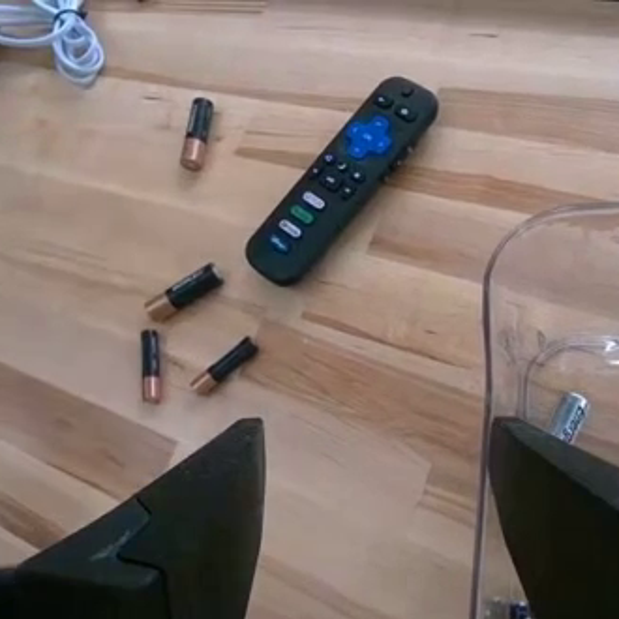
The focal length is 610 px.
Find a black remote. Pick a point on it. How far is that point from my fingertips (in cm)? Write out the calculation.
Where the fingertips would meet: pixel (386, 443), depth ≈ 10.9 cm
Black remote: pixel (368, 149), depth ≈ 34.2 cm
Ahead = object depth - fingertip depth = 34.2 - 10.9 = 23.3 cm
Right of the fingertips ≈ 1.3 cm
Down from the fingertips ≈ -12.5 cm
Straight-line distance = sqrt(ahead^2 + right^2 + down^2) = sqrt(23.3^2 + 1.3^2 + (-12.5)^2) = 26.5 cm
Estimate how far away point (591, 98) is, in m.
0.334
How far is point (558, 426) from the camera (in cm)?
28.5
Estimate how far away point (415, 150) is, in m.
0.357
